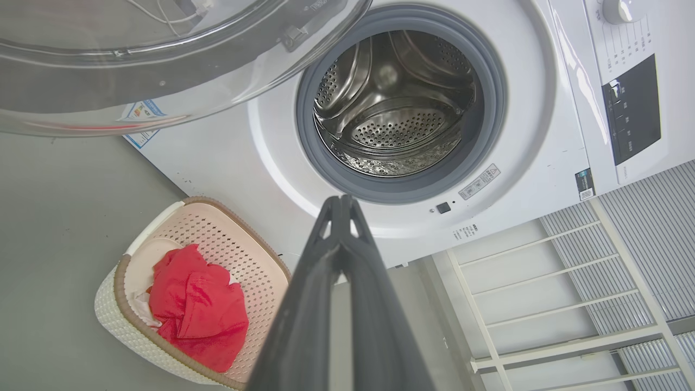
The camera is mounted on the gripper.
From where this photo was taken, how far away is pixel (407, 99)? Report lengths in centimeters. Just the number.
78.5

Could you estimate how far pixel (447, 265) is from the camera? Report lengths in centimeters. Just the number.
200.5

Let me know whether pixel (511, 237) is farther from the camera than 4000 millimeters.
No

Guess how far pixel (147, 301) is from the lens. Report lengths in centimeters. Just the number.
42.3

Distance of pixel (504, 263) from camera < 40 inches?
No

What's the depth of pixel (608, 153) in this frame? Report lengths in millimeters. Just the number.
420

